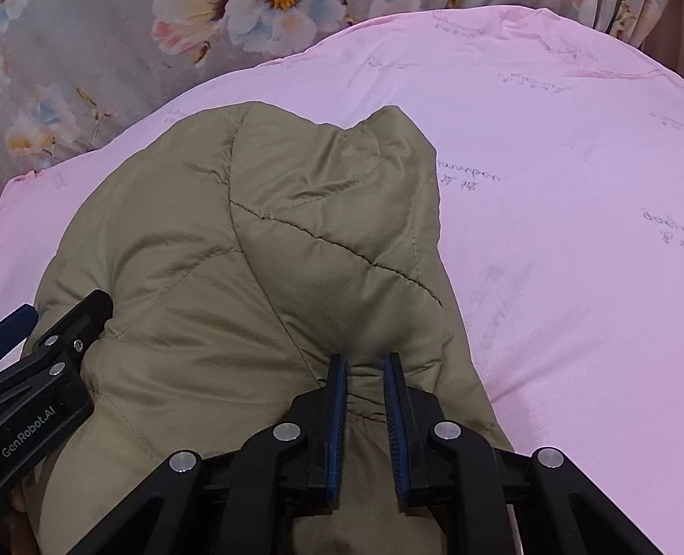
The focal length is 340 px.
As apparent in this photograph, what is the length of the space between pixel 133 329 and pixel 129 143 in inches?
23.25

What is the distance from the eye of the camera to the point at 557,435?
10.5cm

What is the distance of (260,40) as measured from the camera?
0.524m

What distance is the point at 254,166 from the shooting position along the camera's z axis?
0.138 meters

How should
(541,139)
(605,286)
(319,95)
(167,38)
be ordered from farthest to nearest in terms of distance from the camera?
(167,38) → (319,95) → (541,139) → (605,286)

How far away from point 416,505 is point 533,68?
510mm

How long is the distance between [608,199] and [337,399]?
0.221 m

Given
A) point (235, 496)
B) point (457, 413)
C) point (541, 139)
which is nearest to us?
point (235, 496)

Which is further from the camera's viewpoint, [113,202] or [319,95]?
[319,95]

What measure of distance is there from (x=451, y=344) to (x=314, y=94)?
39.1 cm

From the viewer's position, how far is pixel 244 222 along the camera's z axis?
4.79 inches

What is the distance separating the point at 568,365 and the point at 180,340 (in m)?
0.157

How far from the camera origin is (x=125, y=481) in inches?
3.10

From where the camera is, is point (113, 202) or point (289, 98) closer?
point (113, 202)

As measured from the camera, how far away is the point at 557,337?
0.131 m

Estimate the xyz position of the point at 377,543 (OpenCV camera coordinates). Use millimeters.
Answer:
(9, 73, 71)

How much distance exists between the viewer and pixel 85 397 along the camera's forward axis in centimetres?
9.8

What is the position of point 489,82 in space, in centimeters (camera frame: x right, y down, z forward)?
(17.4, -23.7, 33.0)

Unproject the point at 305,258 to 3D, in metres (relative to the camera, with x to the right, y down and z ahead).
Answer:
(-0.012, -0.006, 0.113)

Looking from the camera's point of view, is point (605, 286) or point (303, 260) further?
point (605, 286)

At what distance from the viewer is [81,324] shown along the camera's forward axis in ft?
0.371

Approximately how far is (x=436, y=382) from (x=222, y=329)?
0.255 feet

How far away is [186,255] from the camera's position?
4.71 inches
